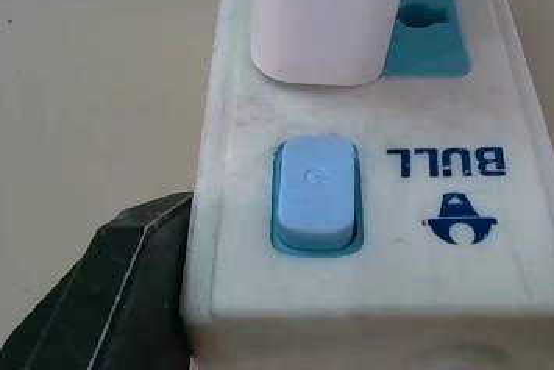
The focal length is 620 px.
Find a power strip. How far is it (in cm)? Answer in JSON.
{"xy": [464, 278], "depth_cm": 8.1}
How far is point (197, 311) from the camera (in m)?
0.078
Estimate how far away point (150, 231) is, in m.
0.080
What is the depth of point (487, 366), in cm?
8.6
